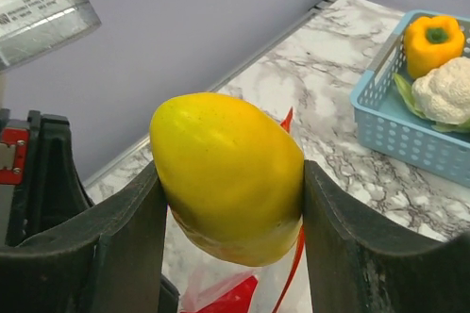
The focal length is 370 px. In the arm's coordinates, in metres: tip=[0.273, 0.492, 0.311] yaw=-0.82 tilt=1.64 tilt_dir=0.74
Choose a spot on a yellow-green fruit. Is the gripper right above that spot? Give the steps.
Yellow-green fruit: at (228, 164)
Going straight down, the gripper lands at: (238, 170)
Gap right in the image: about 0.004 m
Gap up in the image: about -0.020 m
Image right, in the arm's axes = (cos(yaw), sin(yaw)) = (cos(-0.82), sin(-0.82)) = (0.682, -0.731)
Image up, in the arm's axes = (-sin(yaw), cos(yaw)) = (0.731, 0.682)
Move = gap right * image right + gap up * image up = 0.004 * (0.682, -0.731) + (-0.020) * (0.731, 0.682) = (-0.012, -0.017) m
New position = tip + move = (0.273, 0.492) + (-0.012, -0.017) = (0.261, 0.475) m
Distance to move = sqrt((-0.012)^2 + (-0.017)^2) = 0.021 m
Lined up (within 0.02 m)? 0.021 >= 0.02, so no
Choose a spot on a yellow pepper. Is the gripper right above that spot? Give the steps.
Yellow pepper: at (434, 40)
Going straight down, the gripper lands at: (238, 170)
Gap right in the image: about 0.214 m
Gap up in the image: about 0.319 m
Image right, in the arm's axes = (cos(yaw), sin(yaw)) = (cos(-0.82), sin(-0.82)) = (0.682, -0.731)
Image up, in the arm's axes = (-sin(yaw), cos(yaw)) = (0.731, 0.682)
Move = gap right * image right + gap up * image up = 0.214 * (0.682, -0.731) + 0.319 * (0.731, 0.682) = (0.379, 0.061) m
New position = tip + move = (0.273, 0.492) + (0.379, 0.061) = (0.652, 0.553) m
Distance to move = sqrt(0.379^2 + 0.061^2) = 0.384 m
Lined up (within 0.02 m)? 0.384 >= 0.02, so no
